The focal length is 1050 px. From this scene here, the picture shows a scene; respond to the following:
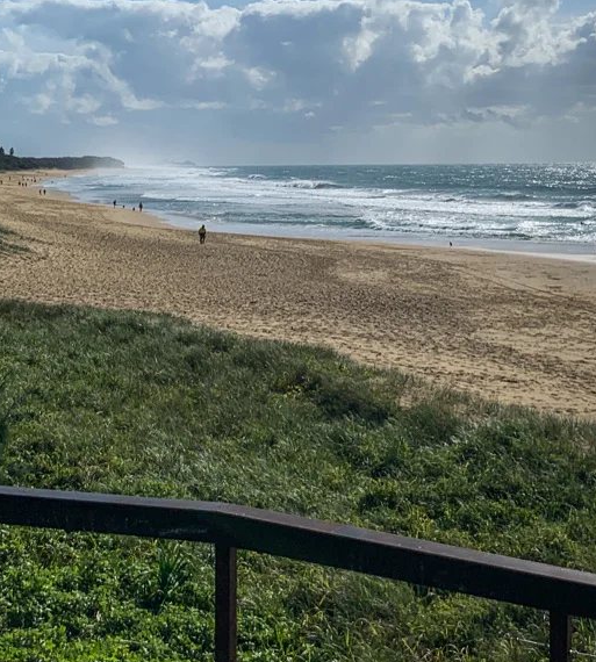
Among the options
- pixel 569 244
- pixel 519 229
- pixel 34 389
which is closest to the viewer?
pixel 34 389

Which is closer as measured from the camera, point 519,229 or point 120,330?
point 120,330

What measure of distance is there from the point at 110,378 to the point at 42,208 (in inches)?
1985

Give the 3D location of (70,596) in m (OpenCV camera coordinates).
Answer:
(-1.44, 1.67, 7.15)

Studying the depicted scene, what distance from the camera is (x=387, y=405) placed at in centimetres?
1305

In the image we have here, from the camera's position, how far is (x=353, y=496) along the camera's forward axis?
32.4 feet

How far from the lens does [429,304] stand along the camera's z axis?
89.8ft

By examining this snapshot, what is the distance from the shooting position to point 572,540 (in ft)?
29.3

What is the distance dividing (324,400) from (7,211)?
147 ft

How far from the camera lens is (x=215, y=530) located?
4229 mm

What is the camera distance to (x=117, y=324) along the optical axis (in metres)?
17.8

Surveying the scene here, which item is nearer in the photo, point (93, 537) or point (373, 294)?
point (93, 537)

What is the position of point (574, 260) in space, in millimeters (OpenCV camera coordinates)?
(10872, -2758, 40800)

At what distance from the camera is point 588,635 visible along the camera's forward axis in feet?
24.0

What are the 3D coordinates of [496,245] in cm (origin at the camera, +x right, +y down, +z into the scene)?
(927, -398, 4849)

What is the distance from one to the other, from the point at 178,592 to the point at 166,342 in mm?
9440

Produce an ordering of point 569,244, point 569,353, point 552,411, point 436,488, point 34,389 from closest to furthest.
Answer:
point 436,488 < point 34,389 < point 552,411 < point 569,353 < point 569,244

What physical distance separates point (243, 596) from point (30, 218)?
47.2 meters

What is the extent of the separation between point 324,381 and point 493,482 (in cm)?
424

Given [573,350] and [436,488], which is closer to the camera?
[436,488]

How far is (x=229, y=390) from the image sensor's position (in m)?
13.7

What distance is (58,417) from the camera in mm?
11518

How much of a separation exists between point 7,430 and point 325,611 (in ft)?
13.6
